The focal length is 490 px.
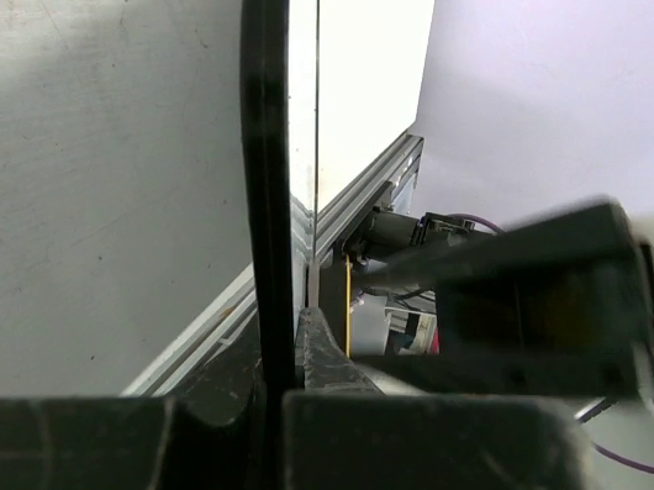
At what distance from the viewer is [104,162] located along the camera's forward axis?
18.5cm

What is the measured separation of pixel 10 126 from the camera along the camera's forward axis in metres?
0.15

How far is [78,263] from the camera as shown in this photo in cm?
18.5

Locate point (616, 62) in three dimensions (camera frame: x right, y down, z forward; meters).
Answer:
(0.395, -0.249, 0.678)

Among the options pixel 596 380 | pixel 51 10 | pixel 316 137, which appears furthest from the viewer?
pixel 316 137

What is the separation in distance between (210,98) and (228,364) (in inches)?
7.06

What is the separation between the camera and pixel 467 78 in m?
0.75

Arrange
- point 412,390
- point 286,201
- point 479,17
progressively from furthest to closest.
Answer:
point 479,17 > point 412,390 > point 286,201

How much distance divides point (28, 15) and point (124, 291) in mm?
114

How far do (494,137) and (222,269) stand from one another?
61.5 cm

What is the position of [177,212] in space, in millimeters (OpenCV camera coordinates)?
(-74, -16, 238)

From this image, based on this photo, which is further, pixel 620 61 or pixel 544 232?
pixel 620 61

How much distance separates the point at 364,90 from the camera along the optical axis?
47.7 centimetres

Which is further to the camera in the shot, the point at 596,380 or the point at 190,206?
the point at 190,206

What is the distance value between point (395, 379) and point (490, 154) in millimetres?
661

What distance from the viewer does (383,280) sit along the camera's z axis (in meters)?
0.21

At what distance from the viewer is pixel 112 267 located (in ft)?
0.67

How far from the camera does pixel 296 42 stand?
31.0 cm

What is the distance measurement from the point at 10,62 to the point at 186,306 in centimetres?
15.5

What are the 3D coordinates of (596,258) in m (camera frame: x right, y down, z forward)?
(0.104, 0.005, 0.189)

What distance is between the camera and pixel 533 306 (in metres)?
0.21

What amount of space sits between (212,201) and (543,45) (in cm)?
62.4

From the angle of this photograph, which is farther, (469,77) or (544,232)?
(469,77)
